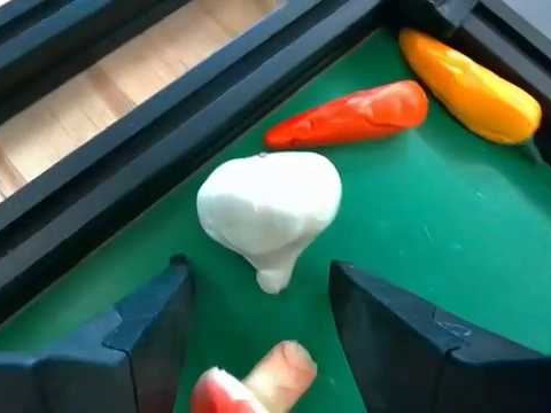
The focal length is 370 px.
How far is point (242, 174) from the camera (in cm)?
9.6
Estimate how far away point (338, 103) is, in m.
0.12
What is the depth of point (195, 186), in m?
0.12
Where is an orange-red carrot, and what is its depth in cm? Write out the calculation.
Location: (352, 114)
Endpoints: (264, 143), (427, 99)
Apparent size = sqrt((427 - 264)^2 + (143 - 99)^2) = 169 px
Real size: about 5.6 cm
Depth = focal length * real size / apparent size = 370 * 5.6 / 169 = 12.3 cm
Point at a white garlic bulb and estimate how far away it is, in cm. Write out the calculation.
Location: (269, 212)
Endpoints: (229, 249), (322, 156)
Apparent size = sqrt((322 - 229)^2 + (249 - 156)^2) = 132 px
Real size: about 3.6 cm
Depth = focal length * real size / apparent size = 370 * 3.6 / 132 = 10.1 cm
